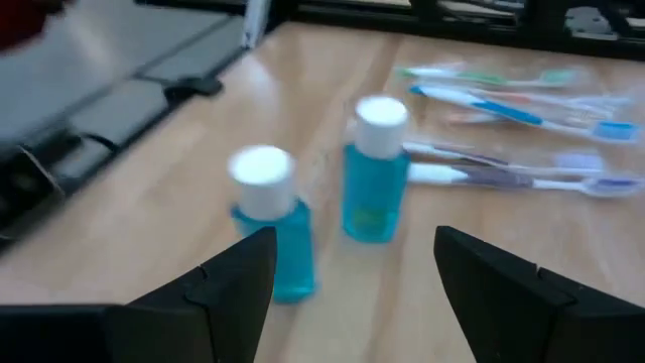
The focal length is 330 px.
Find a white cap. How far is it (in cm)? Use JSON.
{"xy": [260, 165], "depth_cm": 12.6}
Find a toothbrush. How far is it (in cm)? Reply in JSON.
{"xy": [617, 132], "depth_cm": 25.8}
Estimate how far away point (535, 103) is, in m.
0.299
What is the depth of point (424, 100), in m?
0.328
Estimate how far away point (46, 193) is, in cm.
21.2
